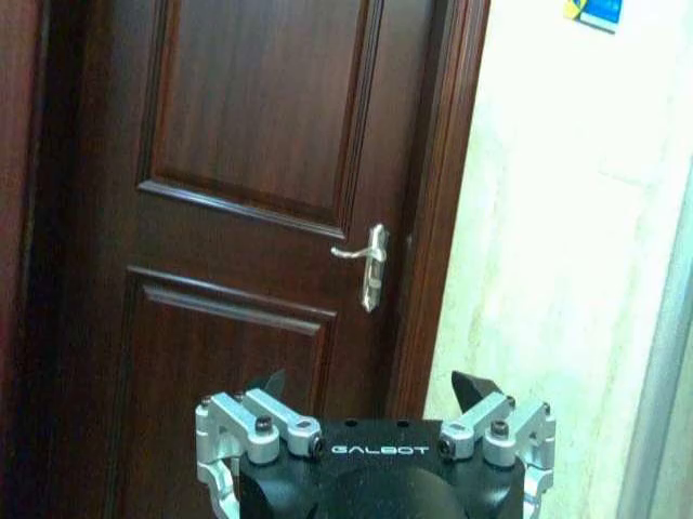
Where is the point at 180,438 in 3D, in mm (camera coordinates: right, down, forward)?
(-390, 295, 790)

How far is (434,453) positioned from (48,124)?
808 mm

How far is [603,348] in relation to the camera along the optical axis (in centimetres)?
77.1

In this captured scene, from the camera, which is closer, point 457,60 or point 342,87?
point 457,60

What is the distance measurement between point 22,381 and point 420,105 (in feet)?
2.902

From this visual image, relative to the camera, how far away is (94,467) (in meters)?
0.776

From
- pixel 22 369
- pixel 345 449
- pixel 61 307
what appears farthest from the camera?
pixel 61 307

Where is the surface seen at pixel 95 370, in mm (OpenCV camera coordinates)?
(-556, 173, 755)

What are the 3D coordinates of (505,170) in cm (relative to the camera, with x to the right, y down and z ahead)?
(30.7, -14.2, 71.7)

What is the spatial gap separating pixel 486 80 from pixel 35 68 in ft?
2.687

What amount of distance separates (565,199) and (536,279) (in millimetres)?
138

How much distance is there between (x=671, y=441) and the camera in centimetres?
75.8

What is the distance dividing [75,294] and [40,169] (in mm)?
207

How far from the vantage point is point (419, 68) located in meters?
0.778

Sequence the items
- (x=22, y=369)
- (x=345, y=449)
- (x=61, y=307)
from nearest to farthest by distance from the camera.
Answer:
(x=345, y=449), (x=22, y=369), (x=61, y=307)

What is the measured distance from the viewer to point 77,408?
0.758 metres

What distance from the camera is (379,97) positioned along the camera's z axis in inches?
30.47

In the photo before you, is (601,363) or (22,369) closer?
(22,369)

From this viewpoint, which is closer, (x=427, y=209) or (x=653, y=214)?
(x=427, y=209)

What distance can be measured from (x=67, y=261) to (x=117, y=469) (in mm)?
360

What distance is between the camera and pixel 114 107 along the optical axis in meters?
0.717

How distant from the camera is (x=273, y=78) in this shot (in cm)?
74.8

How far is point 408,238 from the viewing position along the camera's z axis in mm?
743
